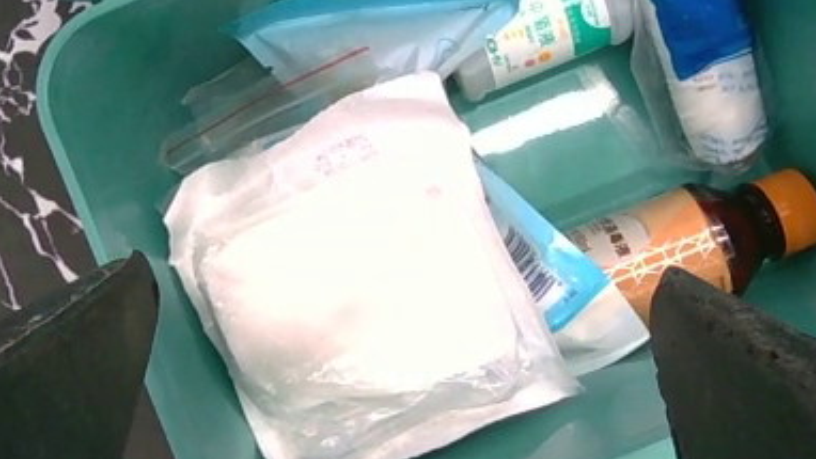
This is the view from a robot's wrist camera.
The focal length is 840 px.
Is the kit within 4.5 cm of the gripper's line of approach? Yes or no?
No
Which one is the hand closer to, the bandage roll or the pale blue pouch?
The pale blue pouch
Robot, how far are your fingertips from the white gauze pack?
8.3 cm
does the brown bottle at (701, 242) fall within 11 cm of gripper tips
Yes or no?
No
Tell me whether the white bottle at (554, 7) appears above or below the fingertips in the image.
Above
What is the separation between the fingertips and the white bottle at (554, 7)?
16.4 cm
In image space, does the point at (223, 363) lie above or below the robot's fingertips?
Below
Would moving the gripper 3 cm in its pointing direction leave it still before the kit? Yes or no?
Yes
